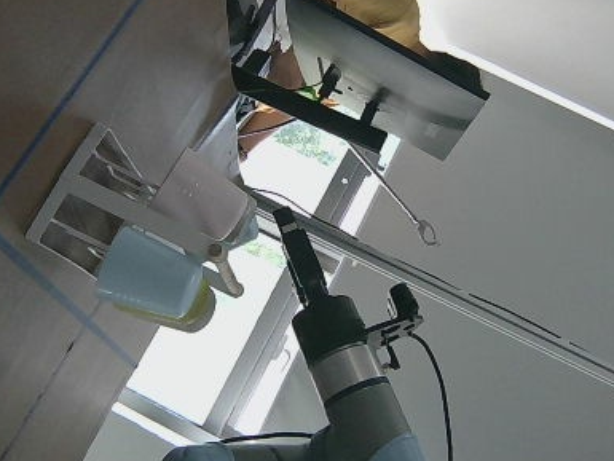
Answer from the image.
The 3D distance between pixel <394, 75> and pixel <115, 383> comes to 71.0 centimetres.
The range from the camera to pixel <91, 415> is 125.0 centimetres.
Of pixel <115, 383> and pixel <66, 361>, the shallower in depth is pixel <66, 361>.
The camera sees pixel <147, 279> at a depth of 70.6 centimetres.
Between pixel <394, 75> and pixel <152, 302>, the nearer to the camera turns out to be pixel <152, 302>.
